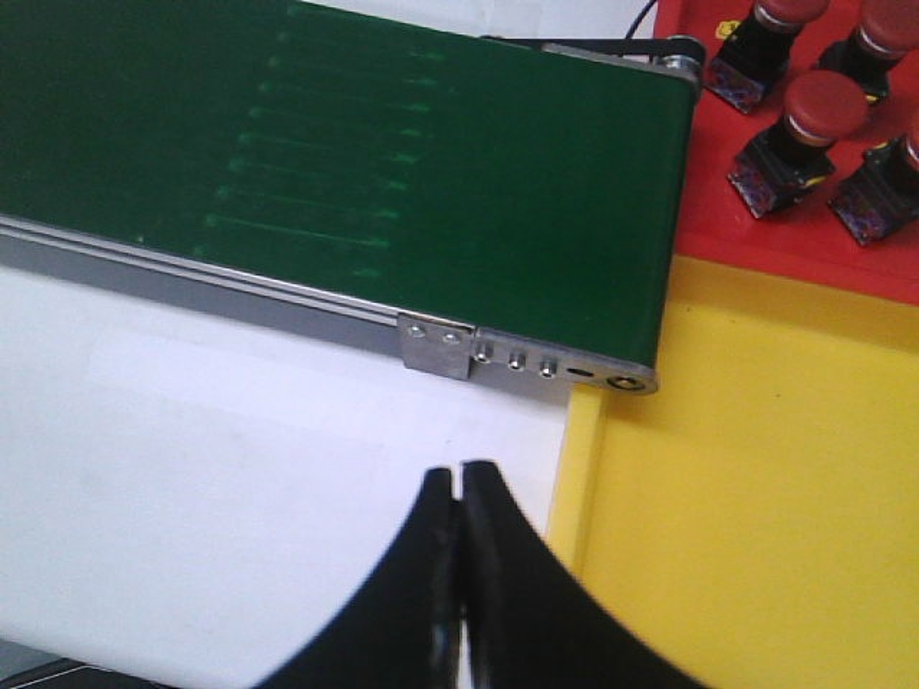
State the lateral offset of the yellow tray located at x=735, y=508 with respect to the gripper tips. To be in line with the yellow tray located at x=735, y=508, the fingertips should slide 5.1in to the right.
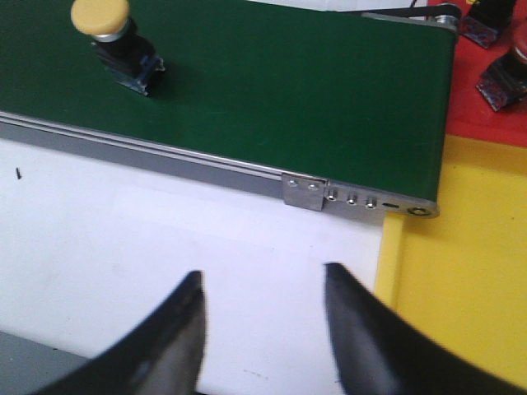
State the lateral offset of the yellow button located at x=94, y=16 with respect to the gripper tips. To be in line with the yellow button located at x=94, y=16, the fingertips should slide 4.4in to the left.
